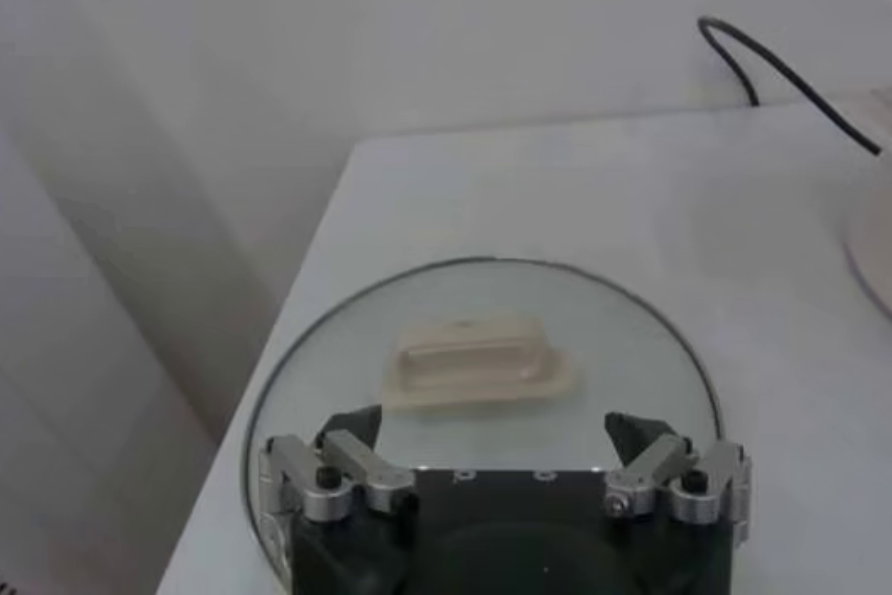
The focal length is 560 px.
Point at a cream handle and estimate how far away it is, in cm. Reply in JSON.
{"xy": [475, 360], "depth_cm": 31.5}
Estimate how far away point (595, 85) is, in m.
0.619
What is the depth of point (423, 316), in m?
0.401
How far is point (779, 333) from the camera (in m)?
0.365
